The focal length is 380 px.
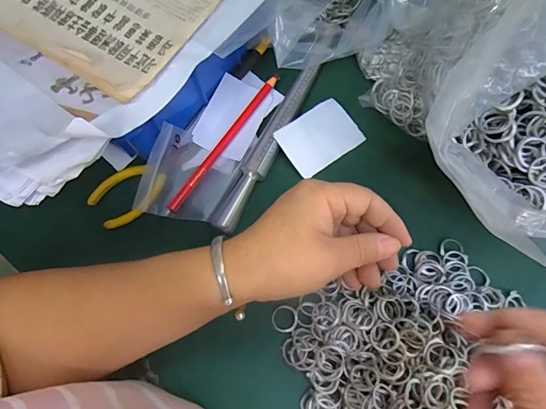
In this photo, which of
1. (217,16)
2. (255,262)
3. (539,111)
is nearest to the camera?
(255,262)

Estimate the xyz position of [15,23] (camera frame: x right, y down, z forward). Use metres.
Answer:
(-0.195, -0.137, 0.284)

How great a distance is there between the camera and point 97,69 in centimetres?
27.2

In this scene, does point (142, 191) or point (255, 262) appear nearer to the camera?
point (255, 262)

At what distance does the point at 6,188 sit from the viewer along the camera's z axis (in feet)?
0.79

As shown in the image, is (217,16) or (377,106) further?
(377,106)

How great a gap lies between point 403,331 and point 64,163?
278 mm

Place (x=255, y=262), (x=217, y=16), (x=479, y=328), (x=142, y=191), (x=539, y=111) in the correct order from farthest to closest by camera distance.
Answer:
(x=142, y=191) > (x=217, y=16) > (x=539, y=111) > (x=255, y=262) > (x=479, y=328)

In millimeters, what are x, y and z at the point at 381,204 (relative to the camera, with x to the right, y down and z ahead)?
(70, 0, 243)

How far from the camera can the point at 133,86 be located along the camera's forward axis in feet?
0.90

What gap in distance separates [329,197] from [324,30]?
235mm

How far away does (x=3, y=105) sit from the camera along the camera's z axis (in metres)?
0.27

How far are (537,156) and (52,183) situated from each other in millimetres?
326

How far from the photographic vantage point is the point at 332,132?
357 mm

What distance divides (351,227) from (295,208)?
5.8 cm

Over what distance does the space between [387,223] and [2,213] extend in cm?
34.4

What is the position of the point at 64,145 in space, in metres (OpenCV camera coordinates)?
(-0.139, -0.040, 0.251)

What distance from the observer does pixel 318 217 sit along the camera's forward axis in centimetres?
22.8

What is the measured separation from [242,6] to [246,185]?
0.15m

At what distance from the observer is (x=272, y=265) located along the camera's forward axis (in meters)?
0.22

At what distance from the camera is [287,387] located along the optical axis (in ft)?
1.00

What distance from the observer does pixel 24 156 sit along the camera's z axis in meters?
0.24

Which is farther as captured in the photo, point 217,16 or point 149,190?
point 149,190
